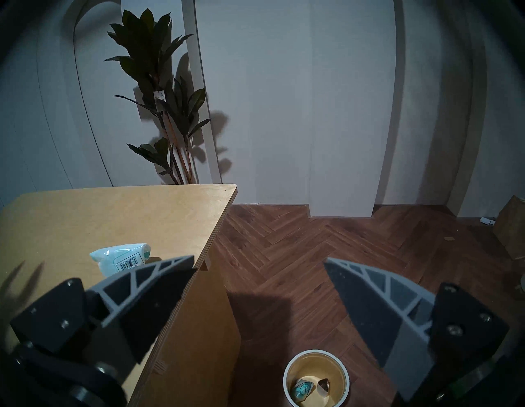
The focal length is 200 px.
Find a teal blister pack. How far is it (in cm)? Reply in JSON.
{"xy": [302, 389], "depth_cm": 61.1}
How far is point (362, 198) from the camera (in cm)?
148.9
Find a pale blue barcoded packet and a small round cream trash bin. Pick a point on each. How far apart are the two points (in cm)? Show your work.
Pale blue barcoded packet: pixel (121, 257), depth: about 25.9 cm
Small round cream trash bin: pixel (315, 366), depth: about 65.2 cm
Offset across the image: about 65.5 cm
Depth offset = 65.2 - 25.9 = 39.3 cm
Distance = sqrt(offset across the image^2 + depth offset^2) = sqrt(65.5^2 + 39.3^2) = 76.4 cm
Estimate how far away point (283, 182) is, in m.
1.733
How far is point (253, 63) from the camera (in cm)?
130.5
